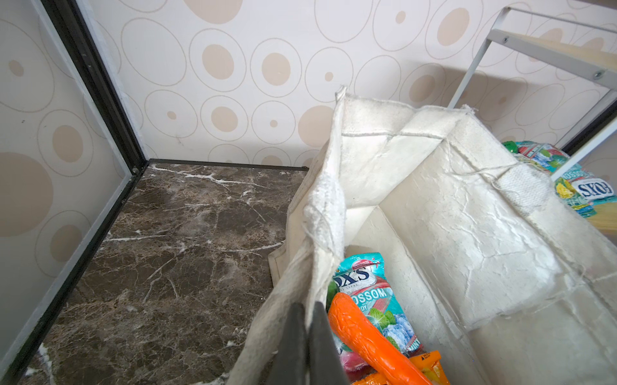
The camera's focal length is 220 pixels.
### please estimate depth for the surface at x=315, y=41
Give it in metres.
0.412 metres.

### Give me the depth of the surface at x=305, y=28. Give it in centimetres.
39.7 centimetres.

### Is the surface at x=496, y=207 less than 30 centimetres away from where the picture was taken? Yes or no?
Yes.

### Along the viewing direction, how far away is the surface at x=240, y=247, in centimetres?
39.3 centimetres.

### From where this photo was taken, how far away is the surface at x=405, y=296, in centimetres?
28.2 centimetres.

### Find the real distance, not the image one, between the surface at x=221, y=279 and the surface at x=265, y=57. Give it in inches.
15.4 inches.

